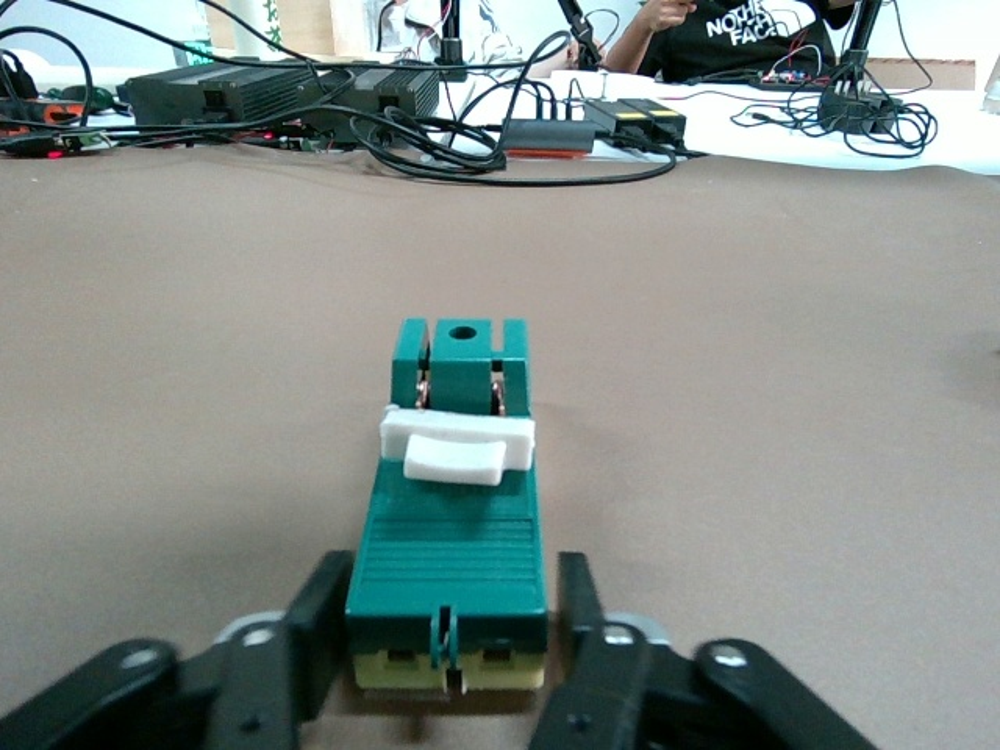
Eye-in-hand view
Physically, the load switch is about 10.8 cm in length.
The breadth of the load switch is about 4.2 cm.
